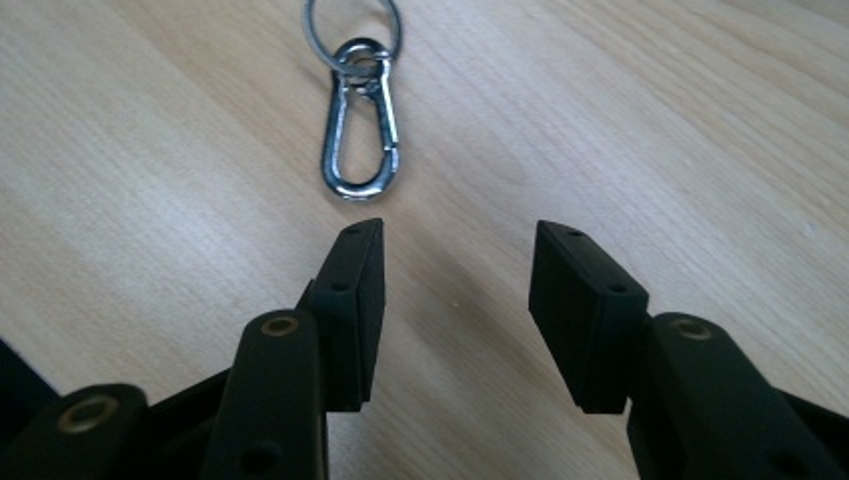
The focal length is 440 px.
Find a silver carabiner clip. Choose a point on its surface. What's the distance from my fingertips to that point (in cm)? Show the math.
Where the fingertips would meet: at (457, 273), depth ≈ 11.2 cm
Silver carabiner clip: at (369, 87), depth ≈ 13.0 cm
Ahead = object depth - fingertip depth = 13.0 - 11.2 = 1.8 cm
Right of the fingertips ≈ -2.5 cm
Down from the fingertips ≈ -5.5 cm
Distance = sqrt(ahead^2 + right^2 + down^2) = sqrt(1.8^2 + (-2.5)^2 + (-5.5)^2) = 6.3 cm
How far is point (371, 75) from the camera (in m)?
0.13
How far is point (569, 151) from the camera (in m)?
0.13
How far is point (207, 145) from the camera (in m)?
0.13
